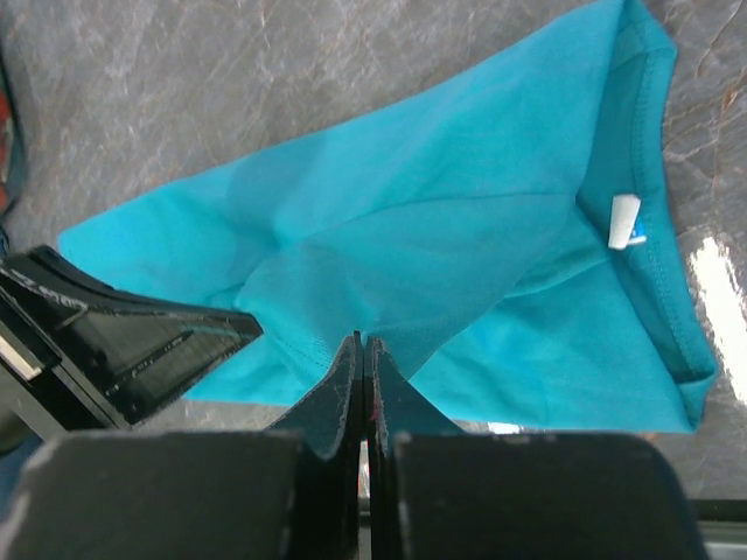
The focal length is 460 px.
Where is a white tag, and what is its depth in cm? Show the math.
Pixel: (626, 204)
Edge pixels: (621, 248), (627, 195)
Apparent size = √((627 - 621)² + (248 - 195)²) = 53 px
Real size ≈ 2.6 cm
Depth = focal length · real size / apparent size = 460 · 2.6 / 53 = 22.6 cm
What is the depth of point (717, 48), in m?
0.208
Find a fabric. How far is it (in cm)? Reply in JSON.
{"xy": [437, 224], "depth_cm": 24.0}
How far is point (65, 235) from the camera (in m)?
0.511
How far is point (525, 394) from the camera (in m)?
0.255
